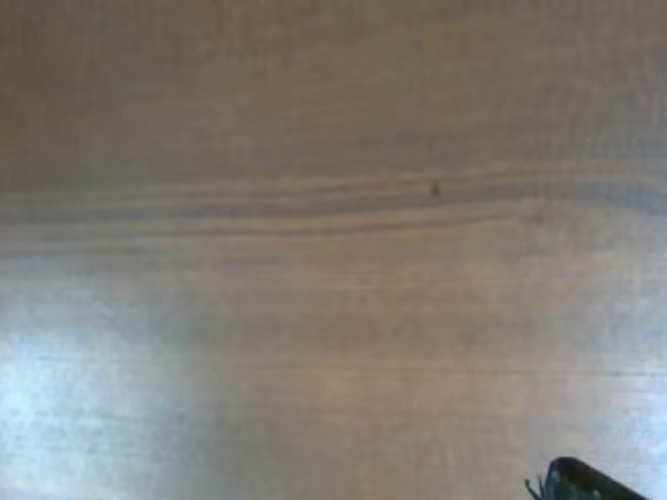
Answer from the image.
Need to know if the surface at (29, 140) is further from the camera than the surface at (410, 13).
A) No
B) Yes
B
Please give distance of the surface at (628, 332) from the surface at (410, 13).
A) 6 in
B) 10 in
A
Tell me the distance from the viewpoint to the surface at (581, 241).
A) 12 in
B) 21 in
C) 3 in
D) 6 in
A
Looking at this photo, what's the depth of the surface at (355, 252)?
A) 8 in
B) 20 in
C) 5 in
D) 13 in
D
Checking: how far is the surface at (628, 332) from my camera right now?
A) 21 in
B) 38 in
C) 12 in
C
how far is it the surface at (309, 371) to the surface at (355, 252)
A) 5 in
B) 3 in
B
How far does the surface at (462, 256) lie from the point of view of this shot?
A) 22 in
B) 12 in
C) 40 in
B
